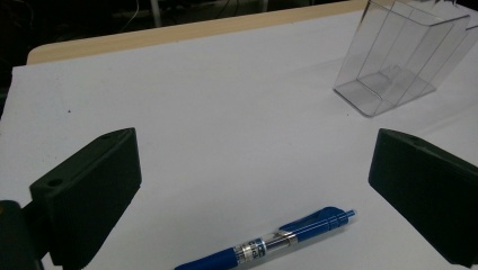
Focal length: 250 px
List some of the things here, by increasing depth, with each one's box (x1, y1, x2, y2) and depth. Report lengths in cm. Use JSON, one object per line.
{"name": "blue pen", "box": [175, 207, 355, 270], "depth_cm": 17.8}
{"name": "clear plastic container", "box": [334, 0, 478, 117], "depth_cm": 21.2}

